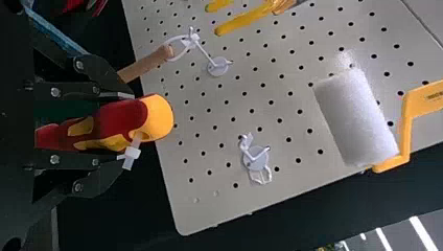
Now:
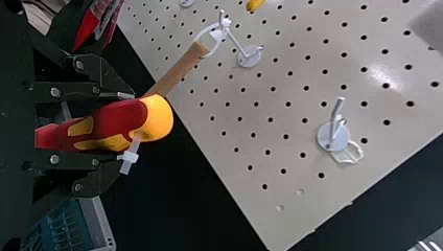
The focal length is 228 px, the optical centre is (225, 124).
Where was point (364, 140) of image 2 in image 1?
[276, 169]
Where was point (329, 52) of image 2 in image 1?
[280, 87]
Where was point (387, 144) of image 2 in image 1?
[291, 178]
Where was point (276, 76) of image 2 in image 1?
[232, 92]
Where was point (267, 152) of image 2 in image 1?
[203, 153]
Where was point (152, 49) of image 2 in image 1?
[141, 27]
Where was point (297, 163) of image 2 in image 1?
[221, 170]
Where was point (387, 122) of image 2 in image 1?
[298, 160]
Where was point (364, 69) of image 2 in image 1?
[299, 111]
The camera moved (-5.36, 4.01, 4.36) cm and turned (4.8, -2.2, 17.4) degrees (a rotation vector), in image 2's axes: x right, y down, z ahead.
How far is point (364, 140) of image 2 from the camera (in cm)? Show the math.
In image 1: (276, 169)
Lens distortion: small
Corrected for the turn = (276, 169) rotated by (-4.8, 2.2, -17.4) degrees = (301, 170)
Parallax in x = 301 - 364 = -63 px
Pixels from centre = 301 - 225 = 76 px
Depth = (focal length * move right - pixels from centre * move ahead) / parallax = (228 * (-5.36) - 76 * 4.36) / (-63) = (-1222.08 - 331.36) / (-63) = -1553.44 / (-63) = 24.7 cm
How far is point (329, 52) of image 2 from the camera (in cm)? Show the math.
In image 1: (280, 87)
Lens distortion: small
Corrected for the turn = (280, 87) rotated by (-4.8, 2.2, -17.4) degrees = (278, 90)
Parallax in x = 278 - 329 = -51 px
Pixels from centre = 278 - 225 = 53 px
Depth = (focal length * move right - pixels from centre * move ahead) / parallax = (228 * (-5.36) - 53 * 4.36) / (-51) = (-1222.08 - 231.08) / (-51) = -1453.16 / (-51) = 28.5 cm
